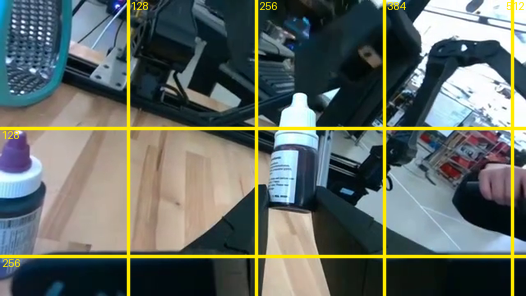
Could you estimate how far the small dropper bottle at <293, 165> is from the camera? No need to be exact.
Approx. 0.10m
